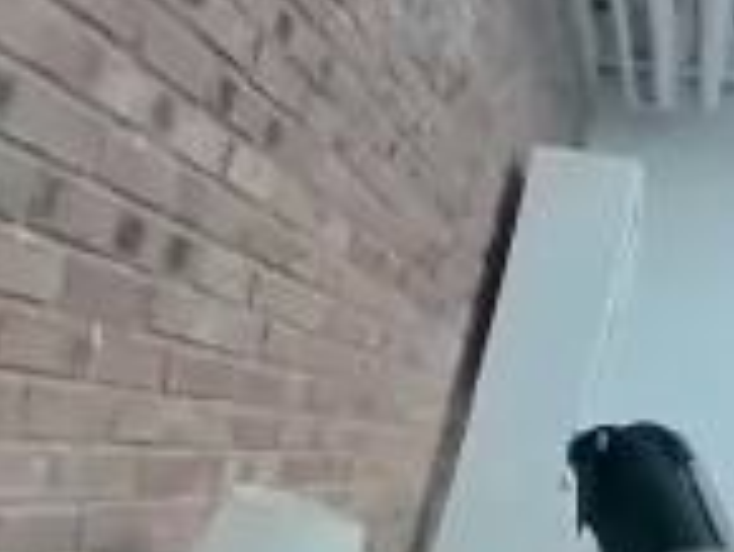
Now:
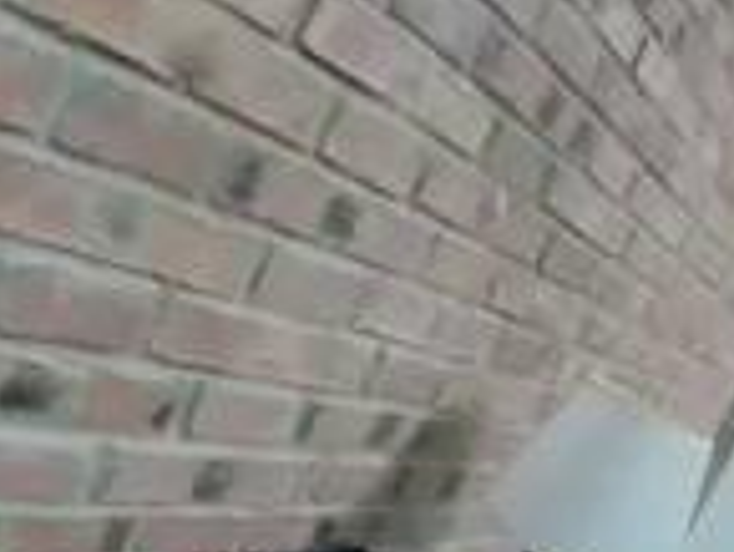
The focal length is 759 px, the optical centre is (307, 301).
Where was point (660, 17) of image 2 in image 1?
[244, 120]
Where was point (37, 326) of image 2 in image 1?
out of view
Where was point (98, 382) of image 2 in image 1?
out of view
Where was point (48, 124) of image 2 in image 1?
out of view
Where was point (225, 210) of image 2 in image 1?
out of view
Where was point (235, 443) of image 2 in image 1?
out of view
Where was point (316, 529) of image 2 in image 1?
out of view
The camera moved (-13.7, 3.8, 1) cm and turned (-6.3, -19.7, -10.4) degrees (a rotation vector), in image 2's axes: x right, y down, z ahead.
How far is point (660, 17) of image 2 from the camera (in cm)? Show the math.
In image 1: (244, 120)
Lens distortion: too large to triangulate
Estimated depth ≈ 78.3 cm
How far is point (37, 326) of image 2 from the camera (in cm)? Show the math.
In image 1: out of view, so can't triangulate
Estimated depth ≈ 46.2 cm
